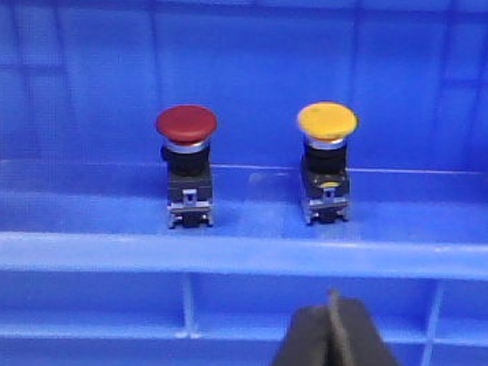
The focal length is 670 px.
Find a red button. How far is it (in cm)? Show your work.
Position in the image: (185, 124)
Opposite edges: (156, 124), (215, 124)
Size in pixels = 215 − 156 = 59 px
Real size ≈ 3.6 cm
Depth = focal length × real size / size in pixels = 670 × 3.6 / 59 = 40.9 cm
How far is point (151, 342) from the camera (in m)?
0.20
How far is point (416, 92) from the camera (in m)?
0.49
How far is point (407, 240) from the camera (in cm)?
45.9
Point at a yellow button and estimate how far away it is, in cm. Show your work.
Position in the image: (328, 122)
Opposite edges: (298, 121), (357, 121)
Size in pixels = 357 − 298 = 59 px
Real size ≈ 3.8 cm
Depth = focal length × real size / size in pixels = 670 × 3.8 / 59 = 43.2 cm
